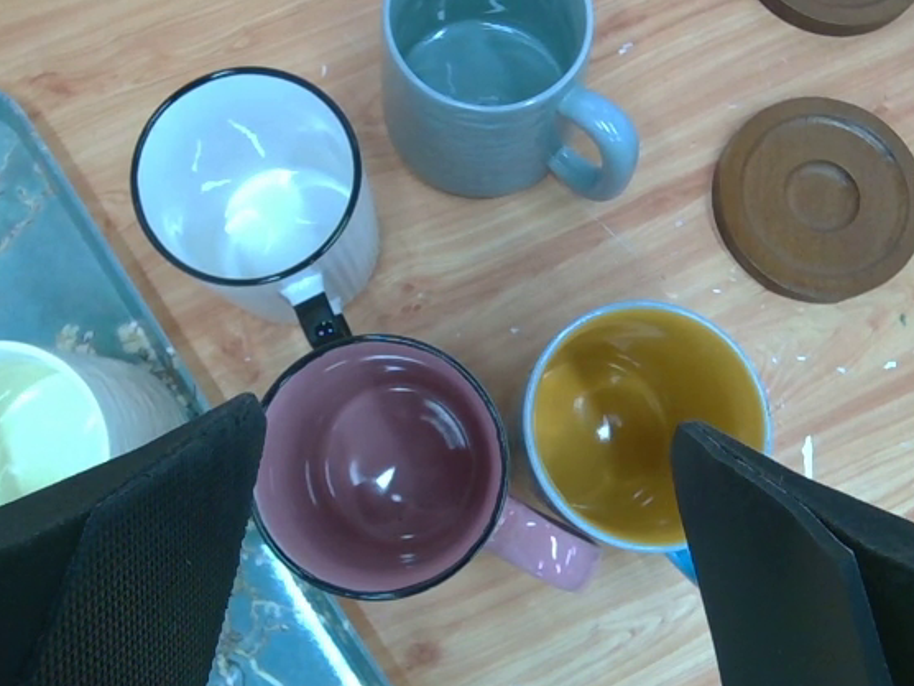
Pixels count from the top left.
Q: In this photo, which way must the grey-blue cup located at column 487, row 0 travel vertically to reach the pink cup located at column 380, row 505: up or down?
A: down
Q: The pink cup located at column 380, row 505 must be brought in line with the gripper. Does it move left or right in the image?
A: right
